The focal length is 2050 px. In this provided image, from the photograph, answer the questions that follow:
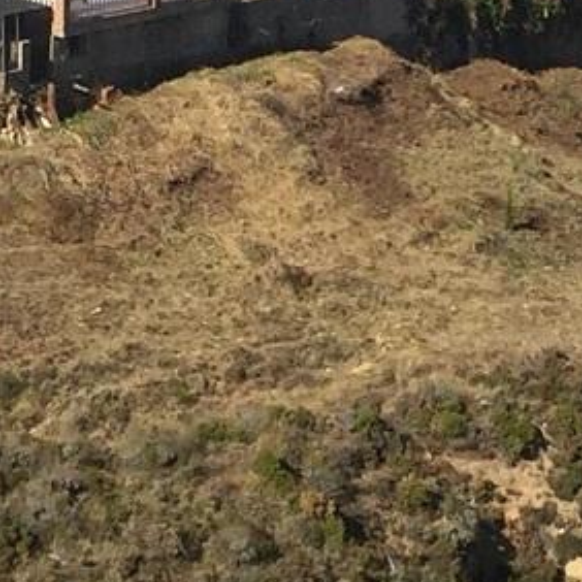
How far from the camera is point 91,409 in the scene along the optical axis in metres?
21.0

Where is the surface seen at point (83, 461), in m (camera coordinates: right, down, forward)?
(-2.03, 1.67, 20.04)

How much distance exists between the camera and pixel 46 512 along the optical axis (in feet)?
62.8

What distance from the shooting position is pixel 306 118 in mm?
28412

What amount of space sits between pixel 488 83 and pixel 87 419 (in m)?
14.3

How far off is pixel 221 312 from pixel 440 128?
746 centimetres

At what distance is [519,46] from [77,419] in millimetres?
16427

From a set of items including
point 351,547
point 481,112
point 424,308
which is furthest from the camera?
point 481,112

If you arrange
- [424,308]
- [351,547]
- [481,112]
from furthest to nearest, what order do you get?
[481,112], [424,308], [351,547]

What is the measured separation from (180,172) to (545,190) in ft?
18.0

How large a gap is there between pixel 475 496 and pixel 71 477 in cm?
405

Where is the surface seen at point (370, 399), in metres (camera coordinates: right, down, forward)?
(0.84, 1.14, 21.62)

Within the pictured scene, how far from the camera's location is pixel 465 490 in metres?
20.5

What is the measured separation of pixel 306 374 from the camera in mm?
22236

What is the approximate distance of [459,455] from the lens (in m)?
21.1

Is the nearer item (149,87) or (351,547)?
(351,547)

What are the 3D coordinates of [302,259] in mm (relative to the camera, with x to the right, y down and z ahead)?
(139, -393, 25159)

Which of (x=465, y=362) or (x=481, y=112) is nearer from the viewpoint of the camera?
(x=465, y=362)

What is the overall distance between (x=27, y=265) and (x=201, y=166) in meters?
3.76

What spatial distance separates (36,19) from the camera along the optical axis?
87.3 ft

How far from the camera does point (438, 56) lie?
111ft

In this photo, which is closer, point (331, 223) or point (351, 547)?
point (351, 547)

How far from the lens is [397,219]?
26688 millimetres
